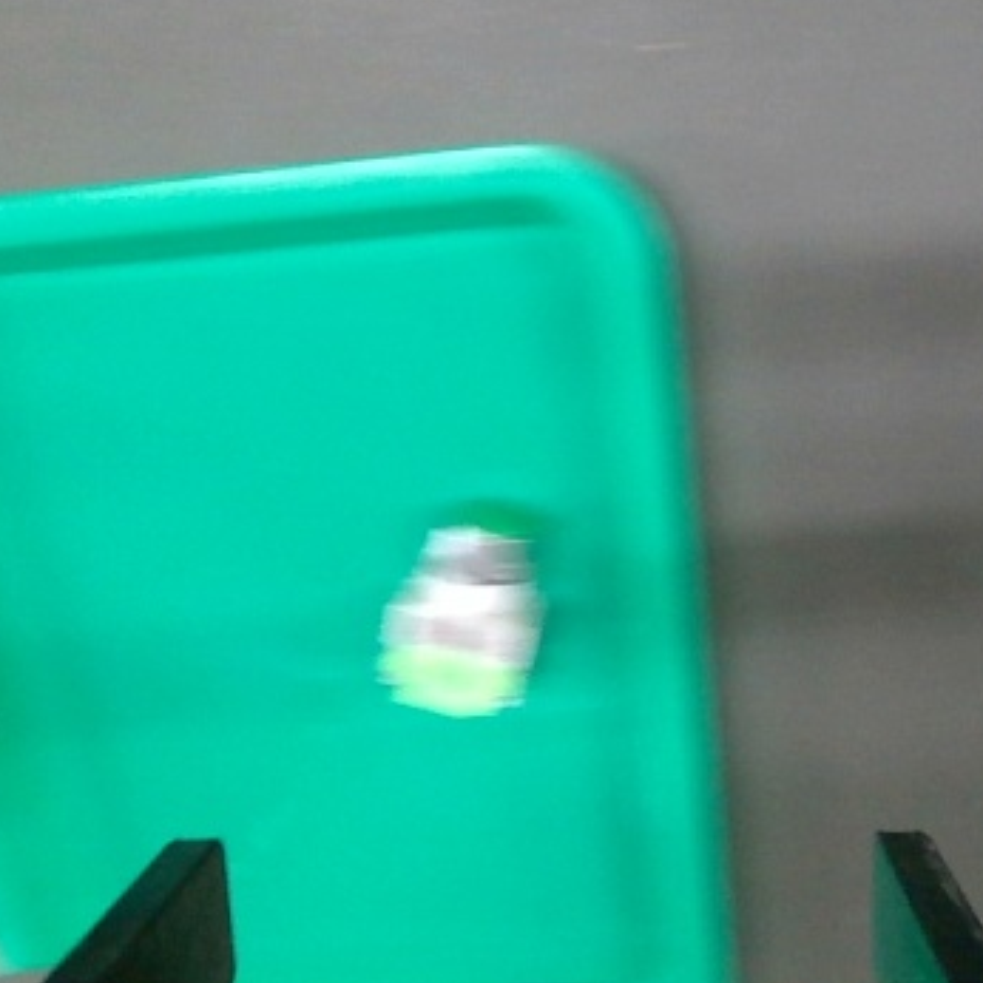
The green tray seen at 140,438 lies roughly 24.7 cm from the fingertips.
